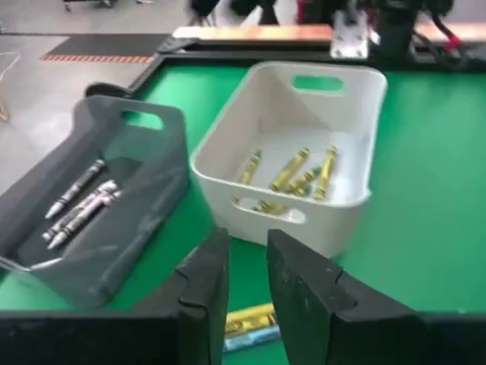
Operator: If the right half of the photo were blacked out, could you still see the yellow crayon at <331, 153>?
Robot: No.
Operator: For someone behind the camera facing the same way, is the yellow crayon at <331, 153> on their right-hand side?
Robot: Yes.
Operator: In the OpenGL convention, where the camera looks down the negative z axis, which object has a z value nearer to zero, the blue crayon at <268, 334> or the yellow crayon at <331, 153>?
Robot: The blue crayon.
